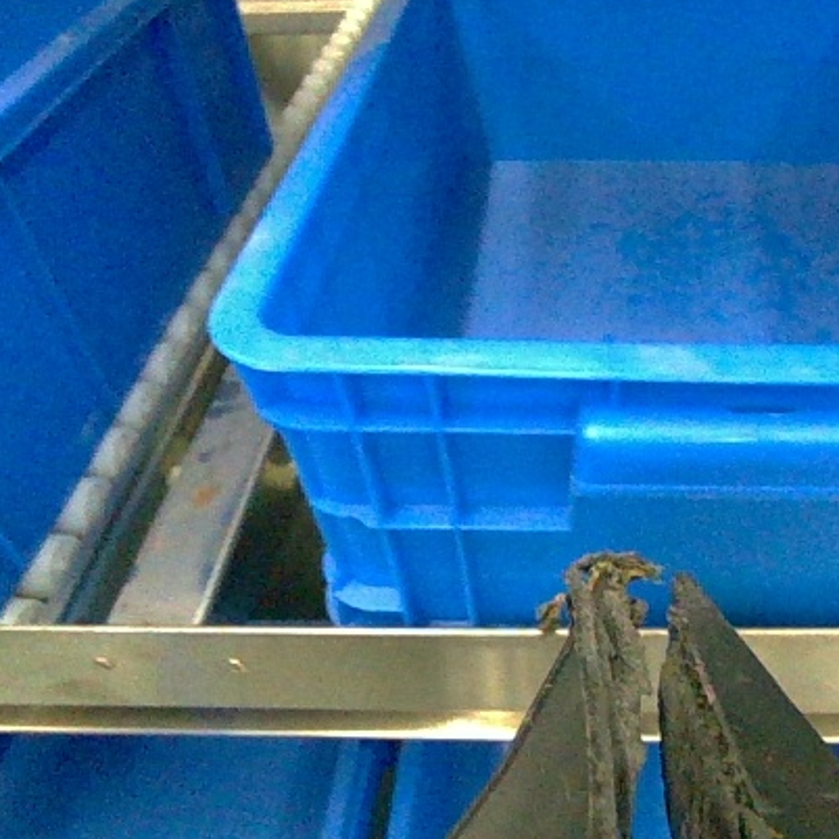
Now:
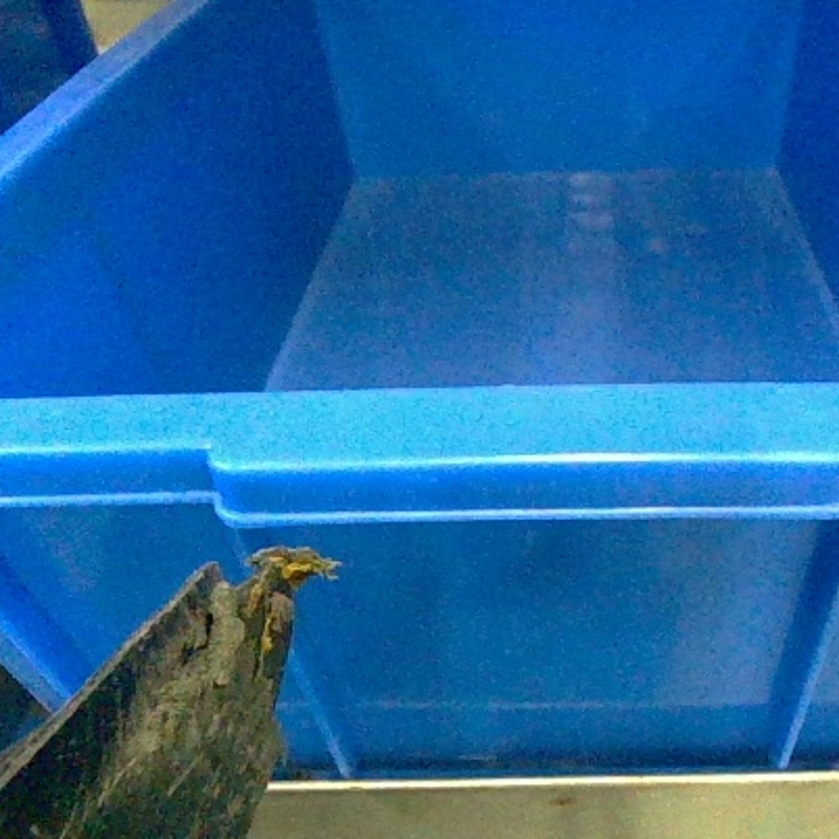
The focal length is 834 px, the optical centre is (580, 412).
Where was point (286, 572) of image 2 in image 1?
on the gripper
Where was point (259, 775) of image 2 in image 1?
on the gripper
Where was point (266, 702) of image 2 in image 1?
on the gripper
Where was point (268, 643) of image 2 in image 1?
on the gripper
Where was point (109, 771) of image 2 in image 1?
on the gripper
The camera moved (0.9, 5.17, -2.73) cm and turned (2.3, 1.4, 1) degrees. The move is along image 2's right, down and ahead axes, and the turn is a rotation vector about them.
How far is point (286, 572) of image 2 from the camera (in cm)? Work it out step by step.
In image 1: it moves with the camera, so can't triangulate
Depth by eye ≈ 10.2 cm
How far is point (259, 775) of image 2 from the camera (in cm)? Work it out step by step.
In image 1: it moves with the camera, so can't triangulate
Depth by eye ≈ 9.1 cm
